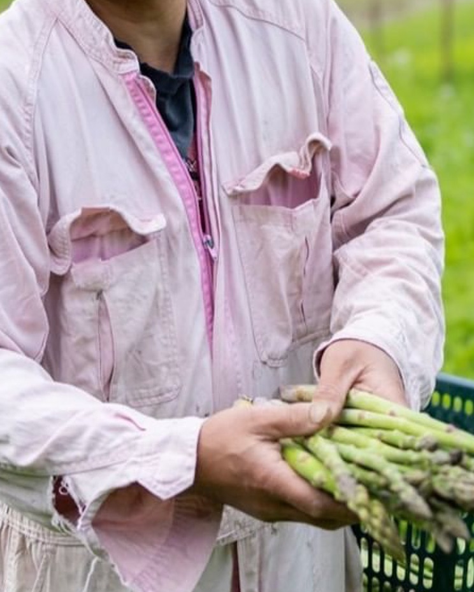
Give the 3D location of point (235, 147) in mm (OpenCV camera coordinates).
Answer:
(-3, -250, 2242)

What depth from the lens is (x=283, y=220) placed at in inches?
88.8

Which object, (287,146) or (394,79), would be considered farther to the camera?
(394,79)

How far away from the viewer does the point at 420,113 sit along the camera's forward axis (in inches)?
426

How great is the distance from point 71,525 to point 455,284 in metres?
4.78

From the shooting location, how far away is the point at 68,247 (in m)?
2.07

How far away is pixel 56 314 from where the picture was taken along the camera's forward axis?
7.01ft

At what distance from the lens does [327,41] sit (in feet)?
7.80

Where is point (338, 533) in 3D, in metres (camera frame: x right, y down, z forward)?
(0.19, 0.44, 2.53)

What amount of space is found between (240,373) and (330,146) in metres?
0.44

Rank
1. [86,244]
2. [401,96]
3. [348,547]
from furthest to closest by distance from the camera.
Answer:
[401,96]
[348,547]
[86,244]

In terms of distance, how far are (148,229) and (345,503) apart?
54cm

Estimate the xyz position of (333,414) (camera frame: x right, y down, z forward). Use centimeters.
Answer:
(14, 17, 195)

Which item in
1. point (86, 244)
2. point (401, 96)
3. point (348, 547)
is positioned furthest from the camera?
point (401, 96)

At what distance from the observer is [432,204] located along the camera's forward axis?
7.79ft

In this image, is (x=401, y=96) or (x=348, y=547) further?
(x=401, y=96)

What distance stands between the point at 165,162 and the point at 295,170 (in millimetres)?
243

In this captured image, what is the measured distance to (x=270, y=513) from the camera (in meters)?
1.92

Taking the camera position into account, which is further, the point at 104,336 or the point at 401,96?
the point at 401,96

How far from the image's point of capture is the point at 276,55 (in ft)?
7.63

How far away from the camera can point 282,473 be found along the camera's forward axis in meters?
1.86

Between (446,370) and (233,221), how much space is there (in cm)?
345

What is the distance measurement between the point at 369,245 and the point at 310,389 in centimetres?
32
